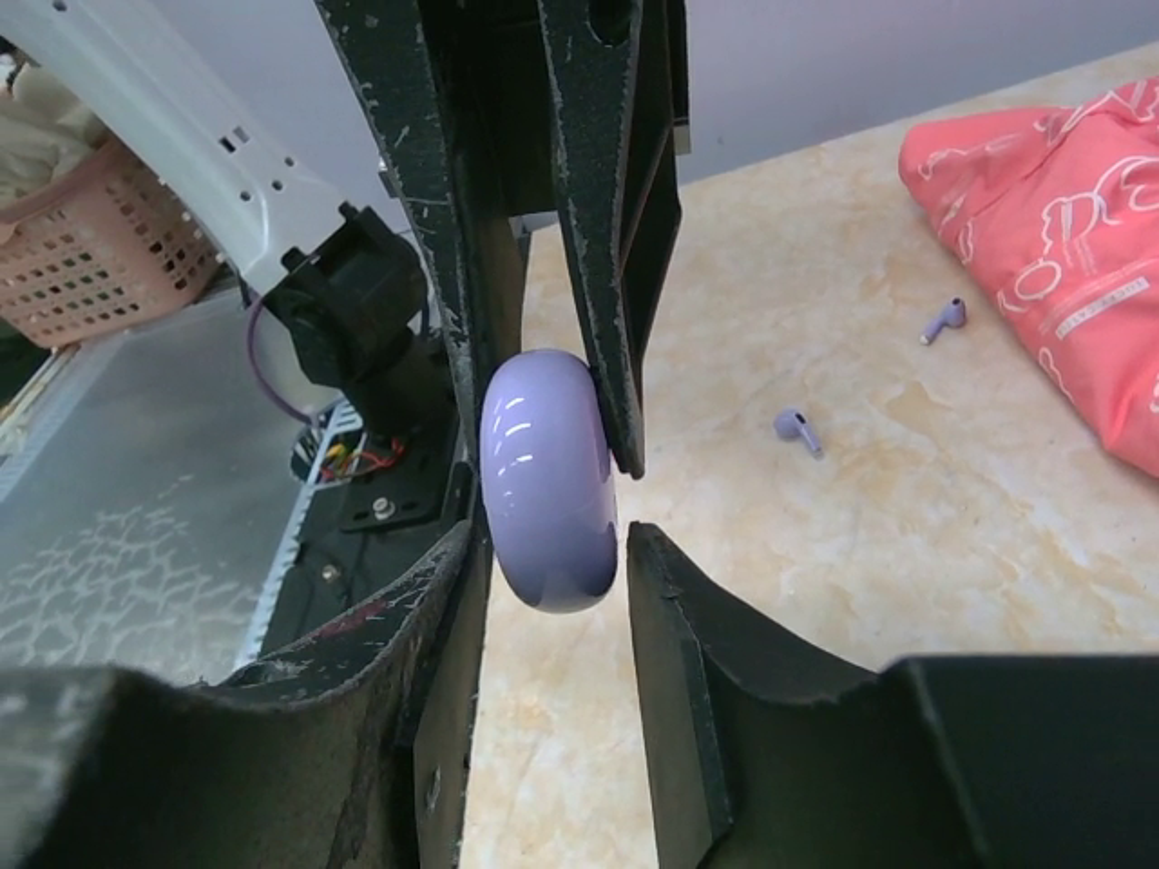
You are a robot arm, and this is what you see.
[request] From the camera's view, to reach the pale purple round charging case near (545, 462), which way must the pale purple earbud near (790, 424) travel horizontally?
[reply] left
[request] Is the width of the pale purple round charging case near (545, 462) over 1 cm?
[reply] yes
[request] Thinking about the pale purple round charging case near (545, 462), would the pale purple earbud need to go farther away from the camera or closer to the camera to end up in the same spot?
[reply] closer
